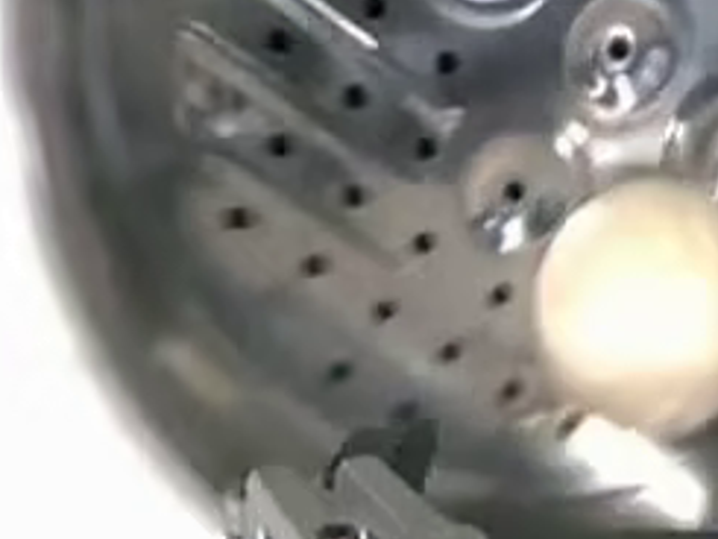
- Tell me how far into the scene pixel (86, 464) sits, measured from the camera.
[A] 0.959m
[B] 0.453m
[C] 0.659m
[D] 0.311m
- B
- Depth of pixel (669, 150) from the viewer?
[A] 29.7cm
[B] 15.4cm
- A
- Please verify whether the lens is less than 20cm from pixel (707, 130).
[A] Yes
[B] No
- B
